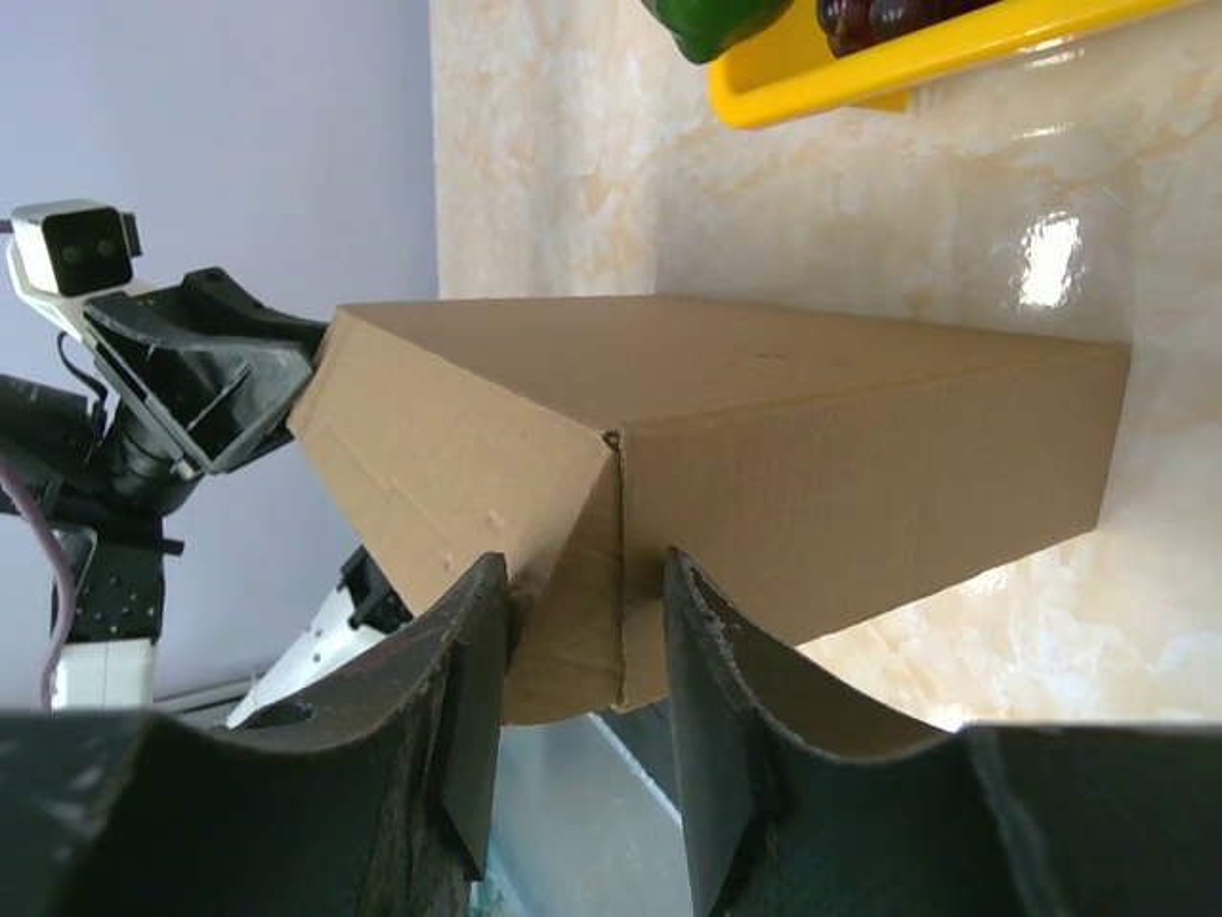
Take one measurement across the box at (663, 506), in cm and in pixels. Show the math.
Actual size ~ 23.8 cm
Edges: (347, 516), (1103, 493)
Size in pixels = sqrt((1103 - 347)**2 + (516 - 493)**2) = 756 px
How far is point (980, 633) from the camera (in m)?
0.285
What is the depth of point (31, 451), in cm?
38.9
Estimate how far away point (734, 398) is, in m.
0.161
